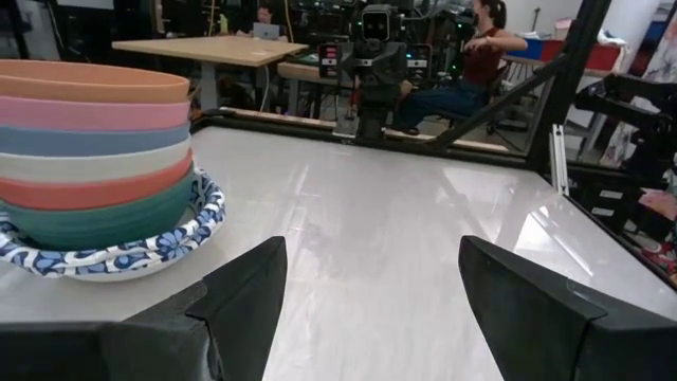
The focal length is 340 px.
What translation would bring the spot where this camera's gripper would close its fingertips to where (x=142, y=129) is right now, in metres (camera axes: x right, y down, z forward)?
(-0.165, -0.069, 0.155)

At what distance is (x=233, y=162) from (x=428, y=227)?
34.8 centimetres

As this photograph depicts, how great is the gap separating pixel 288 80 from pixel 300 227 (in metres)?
2.124

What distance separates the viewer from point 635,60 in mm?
3148

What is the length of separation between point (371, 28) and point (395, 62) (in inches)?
2.71

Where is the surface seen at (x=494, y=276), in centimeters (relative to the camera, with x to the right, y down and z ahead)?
(3.8, 2.1, 8.5)

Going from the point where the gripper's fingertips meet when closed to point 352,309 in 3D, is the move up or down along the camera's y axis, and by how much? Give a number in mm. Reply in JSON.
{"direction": "down", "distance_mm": 90}

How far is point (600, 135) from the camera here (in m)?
3.495

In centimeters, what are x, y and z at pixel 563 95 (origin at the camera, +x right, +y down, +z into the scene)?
(46.2, -20.5, 70.5)

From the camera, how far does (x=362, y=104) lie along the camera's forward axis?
722 mm

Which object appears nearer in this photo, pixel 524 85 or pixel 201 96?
pixel 524 85

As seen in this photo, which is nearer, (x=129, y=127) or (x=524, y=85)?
(x=129, y=127)

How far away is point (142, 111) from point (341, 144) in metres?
0.527

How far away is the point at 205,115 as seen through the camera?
76.9cm

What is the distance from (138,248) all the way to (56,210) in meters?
0.062

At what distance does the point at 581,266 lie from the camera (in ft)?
1.451

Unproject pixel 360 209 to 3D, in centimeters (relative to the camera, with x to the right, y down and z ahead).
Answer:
(2.8, 2.2, 50.5)

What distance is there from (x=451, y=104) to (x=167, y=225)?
2.574m

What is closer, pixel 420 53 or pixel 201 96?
pixel 420 53

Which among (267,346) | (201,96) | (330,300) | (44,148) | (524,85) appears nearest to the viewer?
(267,346)

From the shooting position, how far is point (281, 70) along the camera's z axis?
88.57 inches

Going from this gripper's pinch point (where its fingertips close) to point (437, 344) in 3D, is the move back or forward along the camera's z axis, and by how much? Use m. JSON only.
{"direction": "forward", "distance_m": 0.189}

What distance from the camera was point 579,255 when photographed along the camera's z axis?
0.466m

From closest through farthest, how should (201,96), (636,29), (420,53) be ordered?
(420,53)
(201,96)
(636,29)

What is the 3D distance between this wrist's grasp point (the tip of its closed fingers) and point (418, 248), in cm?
33.6

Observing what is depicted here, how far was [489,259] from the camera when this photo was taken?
88mm

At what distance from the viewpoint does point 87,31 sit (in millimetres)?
3543
